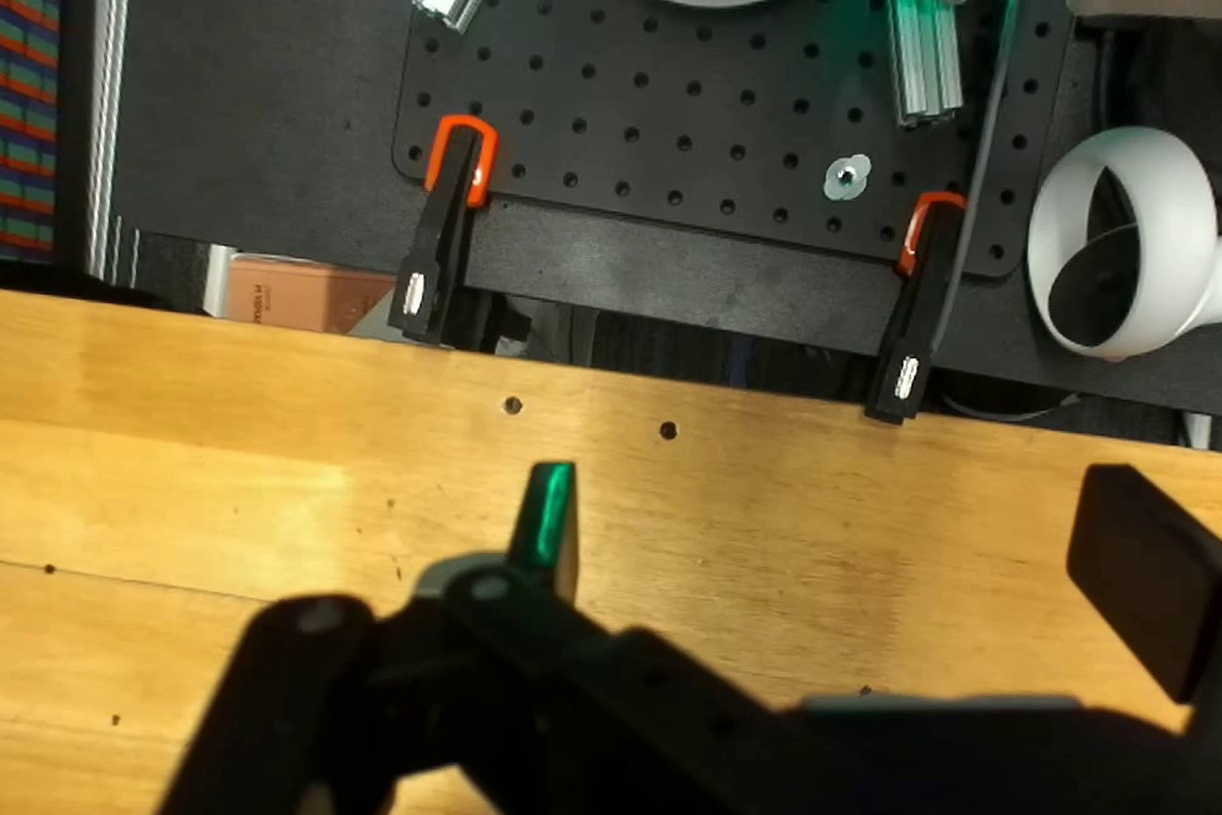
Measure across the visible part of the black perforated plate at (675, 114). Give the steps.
Physical span ≈ 28.7 cm
Edge pixels: (396, 129), (980, 129)
Span in the image = 980 - 396 = 584 px
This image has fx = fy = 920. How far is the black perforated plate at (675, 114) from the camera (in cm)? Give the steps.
Depth = focal length · physical span / span in the image = 920 · 28.7 / 584 = 45.2 cm
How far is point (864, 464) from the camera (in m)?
0.47
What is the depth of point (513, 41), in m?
0.46
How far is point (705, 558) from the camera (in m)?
0.48
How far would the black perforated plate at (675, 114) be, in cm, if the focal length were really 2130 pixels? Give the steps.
Depth = focal length · physical span / span in the image = 2130 · 28.7 / 584 = 104.7 cm
